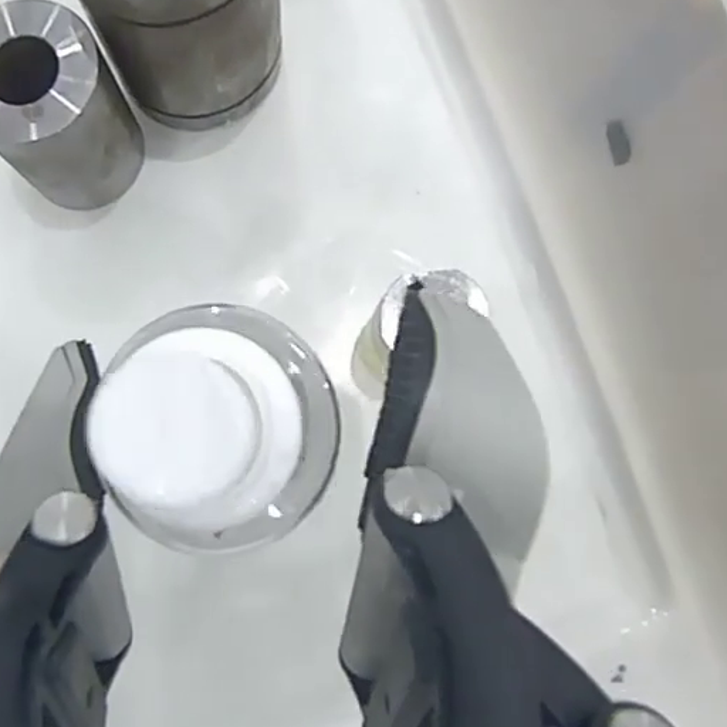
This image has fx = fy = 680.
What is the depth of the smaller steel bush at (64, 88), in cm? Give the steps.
True size ≈ 3.6 cm
Opposite edges: (1, 157), (100, 51)
Size in the image = sqrt((100 - 1)^2 + (157 - 51)^2) = 145 px
Depth = focal length * true size / size in the image = 680 * 3.6 / 145 = 16.9 cm
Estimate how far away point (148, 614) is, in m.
0.197
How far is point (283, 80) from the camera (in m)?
0.213
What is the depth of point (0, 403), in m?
0.205
